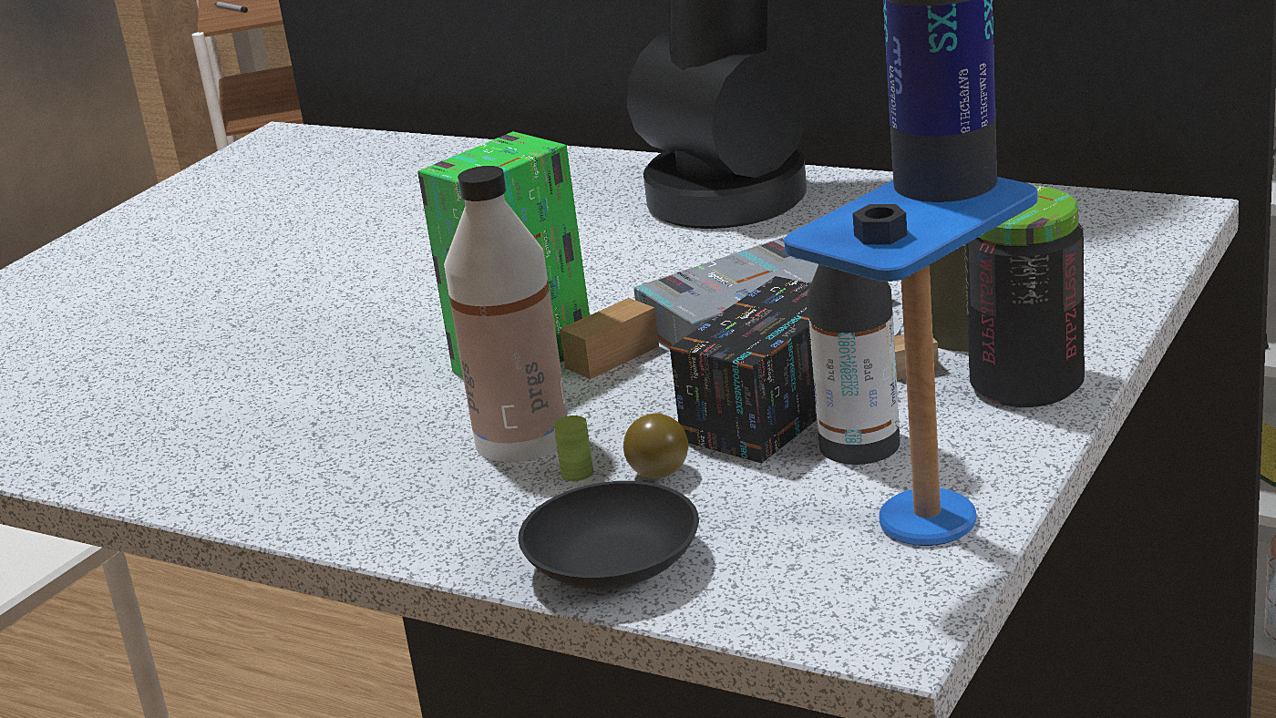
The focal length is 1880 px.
quick q: the bottle seen at (853, 366) under 90 centimeters from the cam? (Y/N)
N
What's the length of the vector from the nut seen at (879, 224) to the ball seen at (655, 446)?
~26 centimeters
What distance is the jar seen at (1028, 304) from the camera at?
~123 centimeters
